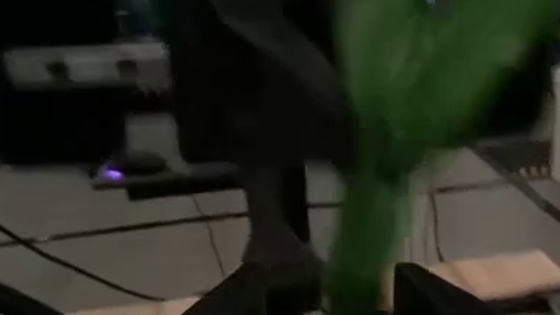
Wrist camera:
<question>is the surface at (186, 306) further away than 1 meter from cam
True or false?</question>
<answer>False</answer>
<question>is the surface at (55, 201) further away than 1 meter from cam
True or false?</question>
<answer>True</answer>
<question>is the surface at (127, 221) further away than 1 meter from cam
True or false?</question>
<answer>True</answer>
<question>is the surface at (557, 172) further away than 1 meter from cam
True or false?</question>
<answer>True</answer>
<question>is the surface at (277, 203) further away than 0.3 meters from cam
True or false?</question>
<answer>True</answer>
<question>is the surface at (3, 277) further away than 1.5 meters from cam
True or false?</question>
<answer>True</answer>
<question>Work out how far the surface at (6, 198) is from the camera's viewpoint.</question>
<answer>3.32 meters.</answer>
